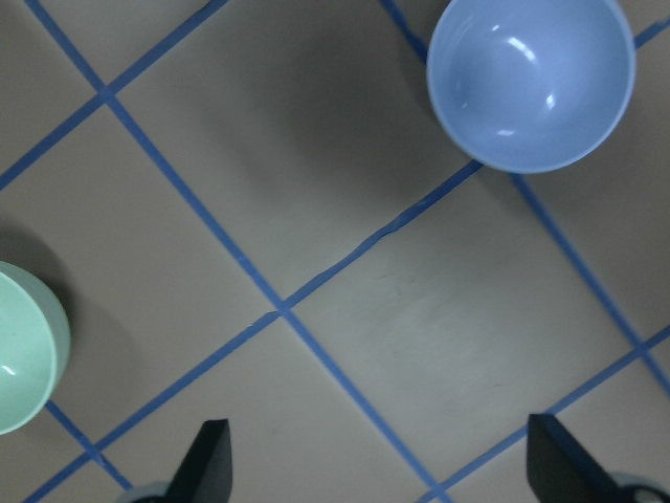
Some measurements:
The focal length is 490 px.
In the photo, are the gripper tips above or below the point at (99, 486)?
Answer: above
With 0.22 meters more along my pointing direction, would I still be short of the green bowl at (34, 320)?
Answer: yes
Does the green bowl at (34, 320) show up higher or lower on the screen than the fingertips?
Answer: higher
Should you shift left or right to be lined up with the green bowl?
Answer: left
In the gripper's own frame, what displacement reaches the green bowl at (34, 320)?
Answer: left 0.294 meters, then down 0.036 meters, then forward 0.280 meters
